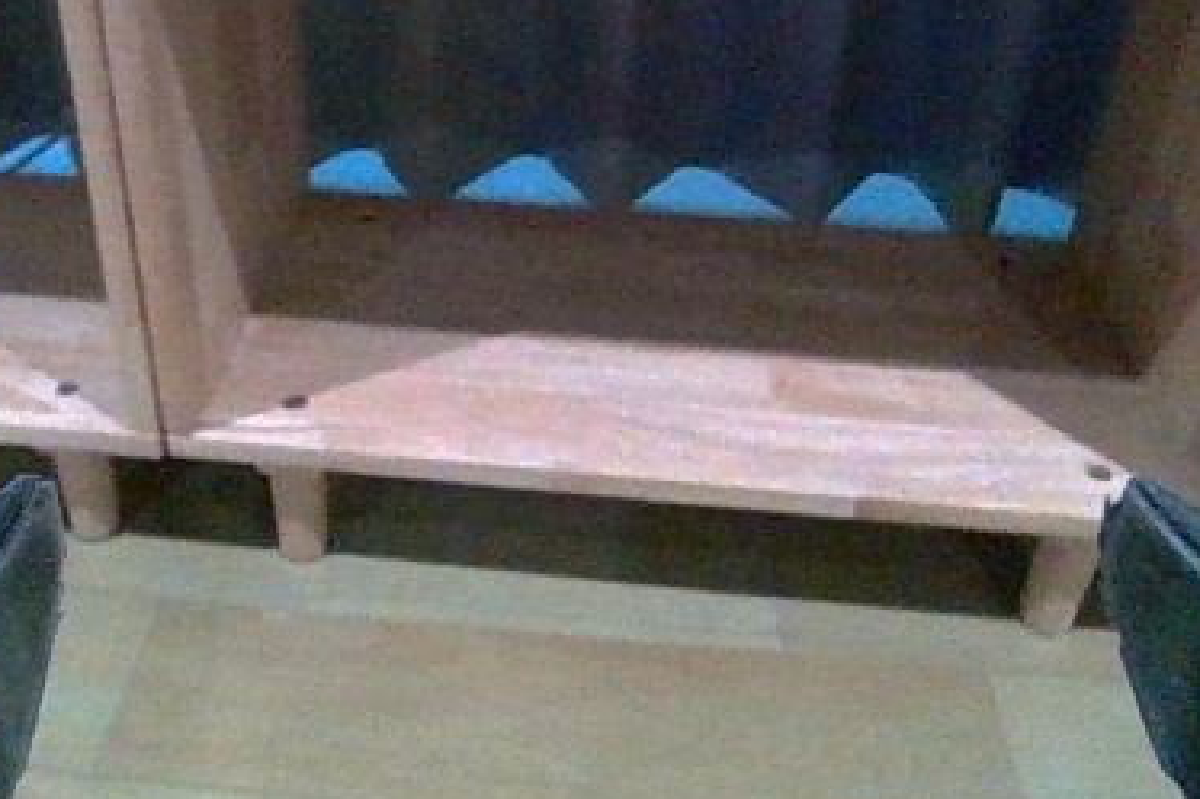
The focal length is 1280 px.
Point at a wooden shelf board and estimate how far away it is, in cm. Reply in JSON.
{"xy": [678, 360], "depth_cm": 80.7}
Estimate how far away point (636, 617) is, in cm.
79.2
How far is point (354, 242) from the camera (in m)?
0.908
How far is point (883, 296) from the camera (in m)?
0.856
